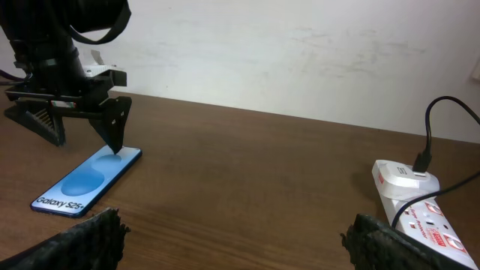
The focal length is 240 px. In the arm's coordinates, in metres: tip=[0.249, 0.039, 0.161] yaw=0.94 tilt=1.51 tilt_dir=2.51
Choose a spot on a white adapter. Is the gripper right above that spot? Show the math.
White adapter: pixel (402, 184)
Spot straight below the gripper: below the image
Gap right in the image ≈ 0.220 m
Gap up in the image ≈ 0.183 m
Image right, in the arm's axes = (cos(yaw), sin(yaw)) = (cos(0.94), sin(0.94)) = (0.590, 0.808)
Image up, in the arm's axes = (-sin(yaw), cos(yaw)) = (-0.808, 0.590)
Move = gap right × image right + gap up × image up = 0.220 × (0.590, 0.808) + 0.183 × (-0.808, 0.590) = (-0.018, 0.286) m
Target = tip + move = (0.249, 0.039) + (-0.018, 0.286) = (0.231, 0.325) m
Distance to move = √((-0.018)² + 0.286²) = 0.287 m
Lined up (within 0.02 m)? 0.287 ≥ 0.02, so no
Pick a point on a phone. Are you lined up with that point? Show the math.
Phone: pixel (67, 201)
Spot straight below the gripper: below the image
Gap right in the image ≈ -0.219 m
Gap up in the image ≈ 0.169 m
Image right, in the arm's axes = (cos(yaw), sin(yaw)) = (cos(0.94), sin(0.94)) = (0.590, 0.808)
Image up, in the arm's axes = (-sin(yaw), cos(yaw)) = (-0.808, 0.590)
Move = gap right × image right + gap up × image up = -0.219 × (0.590, 0.808) + 0.169 × (-0.808, 0.590) = (-0.266, -0.077) m
Target = tip + move = (0.249, 0.039) + (-0.266, -0.077) = (-0.017, -0.038) m
Distance to move = √((-0.266)² + (-0.077)²) = 0.277 m
Lined up (within 0.02 m)? 0.277 ≥ 0.02, so no
